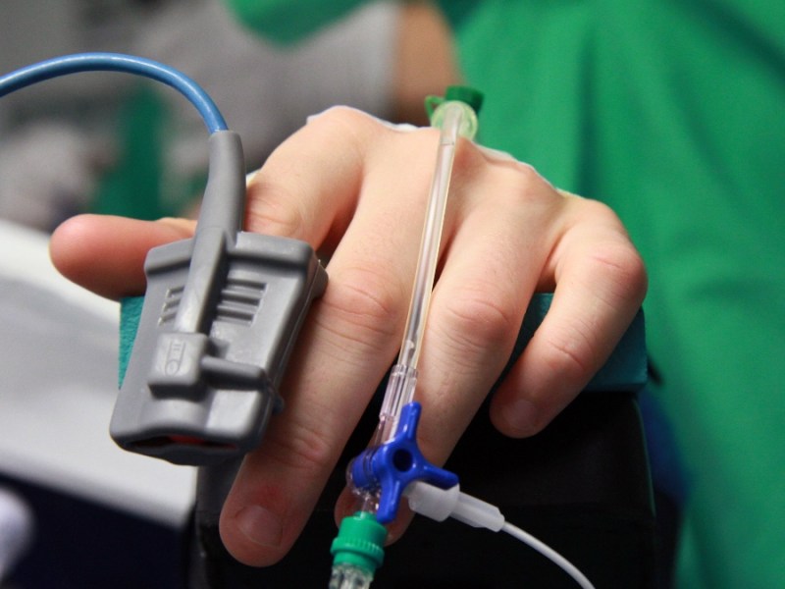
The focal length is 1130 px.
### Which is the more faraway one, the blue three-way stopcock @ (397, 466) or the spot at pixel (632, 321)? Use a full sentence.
Ranking the blue three-way stopcock @ (397, 466) and the spot at pixel (632, 321) by depth, the farther comes out as the spot at pixel (632, 321).

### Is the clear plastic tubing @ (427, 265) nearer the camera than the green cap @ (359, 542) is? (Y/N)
N

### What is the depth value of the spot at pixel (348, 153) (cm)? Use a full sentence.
The spot at pixel (348, 153) has a depth from the camera of 30.5cm.

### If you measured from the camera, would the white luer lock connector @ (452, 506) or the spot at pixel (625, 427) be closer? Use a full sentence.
Comparing the white luer lock connector @ (452, 506) with the spot at pixel (625, 427), the nearer to the camera is the white luer lock connector @ (452, 506).

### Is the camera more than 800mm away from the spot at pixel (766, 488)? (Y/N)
N

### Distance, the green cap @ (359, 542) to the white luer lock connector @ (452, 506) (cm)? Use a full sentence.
The estimated distance from the white luer lock connector @ (452, 506) to the green cap @ (359, 542) is 2.3cm.

